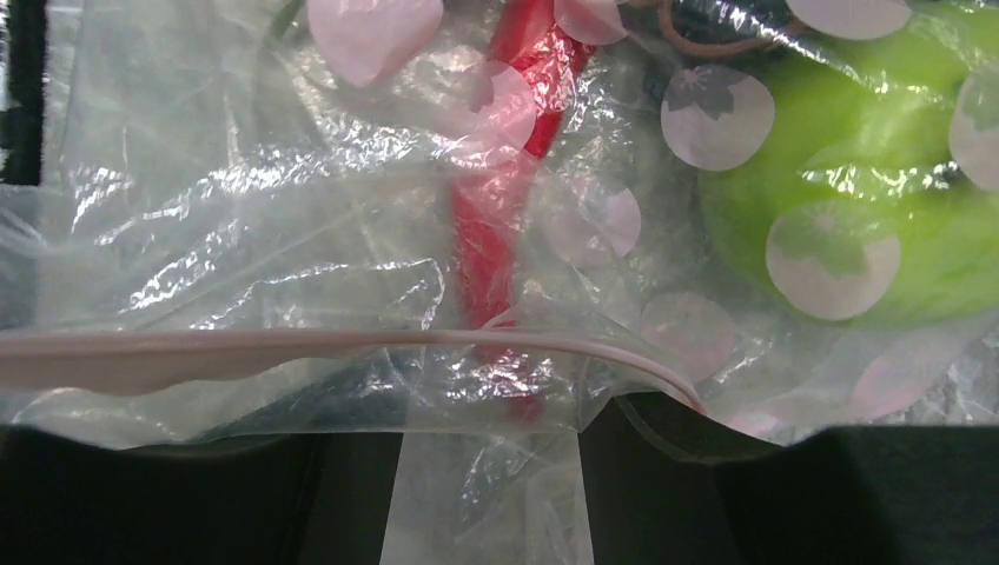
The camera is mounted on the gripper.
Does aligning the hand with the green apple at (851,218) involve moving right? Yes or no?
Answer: Yes.
